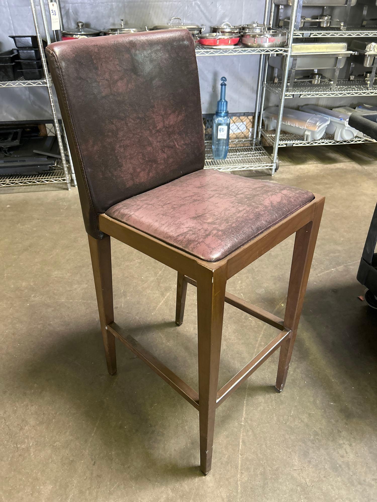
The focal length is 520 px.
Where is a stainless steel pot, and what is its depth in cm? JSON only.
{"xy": [179, 25], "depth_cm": 276.5}
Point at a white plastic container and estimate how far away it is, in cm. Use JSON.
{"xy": [297, 123], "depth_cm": 317.9}
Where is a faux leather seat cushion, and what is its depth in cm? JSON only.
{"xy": [209, 211], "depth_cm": 154.3}
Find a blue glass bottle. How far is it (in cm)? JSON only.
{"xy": [221, 126], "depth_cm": 304.7}
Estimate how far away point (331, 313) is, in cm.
211.1
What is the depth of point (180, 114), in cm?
167.0
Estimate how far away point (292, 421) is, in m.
1.785
